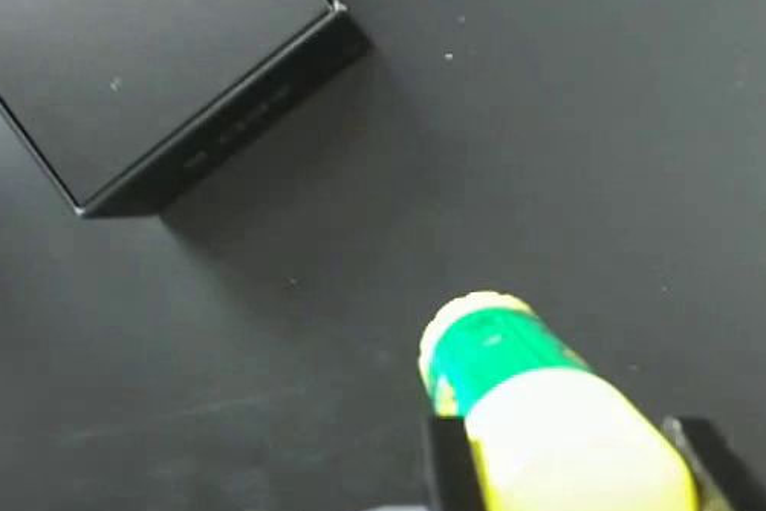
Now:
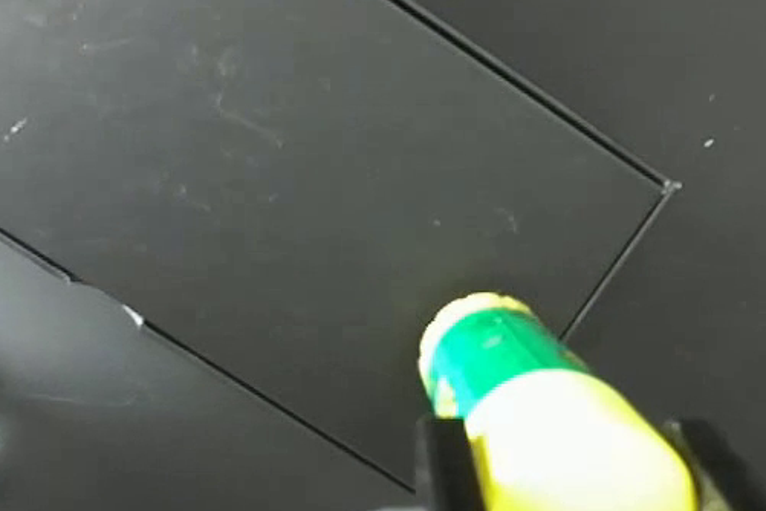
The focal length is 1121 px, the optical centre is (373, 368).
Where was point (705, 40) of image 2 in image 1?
out of view
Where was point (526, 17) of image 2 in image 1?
out of view
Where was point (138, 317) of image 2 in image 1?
out of view
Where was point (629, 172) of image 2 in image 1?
out of view
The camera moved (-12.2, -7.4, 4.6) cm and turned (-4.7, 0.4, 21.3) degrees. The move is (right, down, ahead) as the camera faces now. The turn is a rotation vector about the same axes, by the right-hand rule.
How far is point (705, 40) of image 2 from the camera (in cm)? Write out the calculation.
Same point in image 1: out of view, so can't triangulate
Depth by eye: about 32.5 cm
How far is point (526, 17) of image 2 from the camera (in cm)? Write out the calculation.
Same point in image 1: out of view, so can't triangulate
Depth by eye: about 32.5 cm
